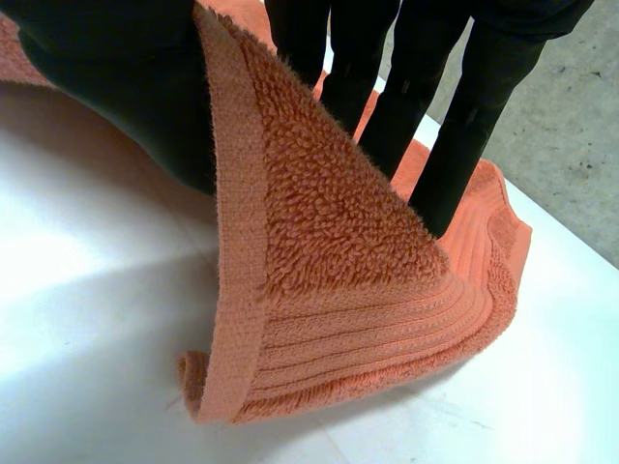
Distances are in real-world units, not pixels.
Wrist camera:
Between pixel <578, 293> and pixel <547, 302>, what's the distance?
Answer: 8.1 centimetres
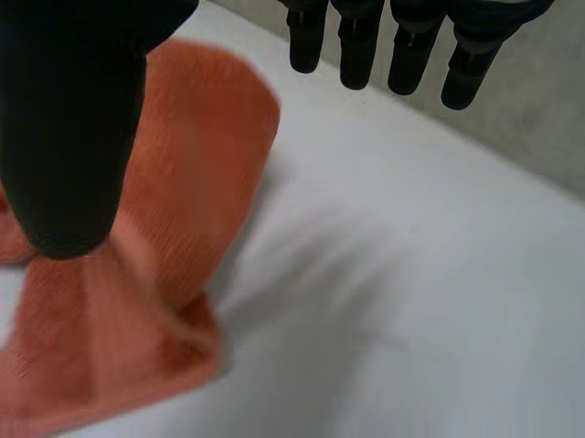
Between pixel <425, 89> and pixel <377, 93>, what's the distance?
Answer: 8.6 centimetres
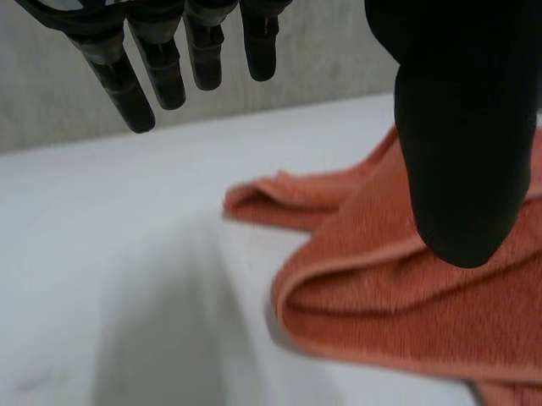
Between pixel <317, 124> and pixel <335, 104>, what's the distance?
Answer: 18.0 centimetres
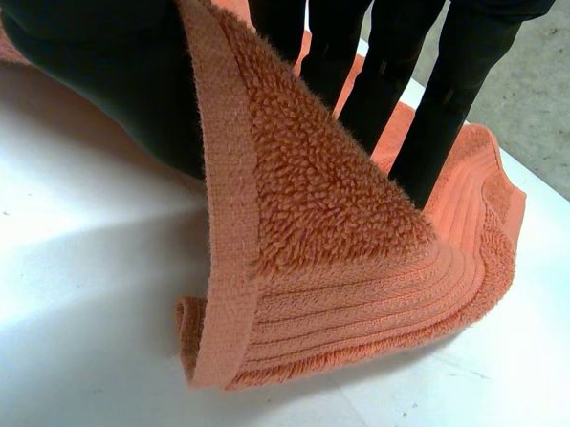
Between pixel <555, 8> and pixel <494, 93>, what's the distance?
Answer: 12.2 centimetres
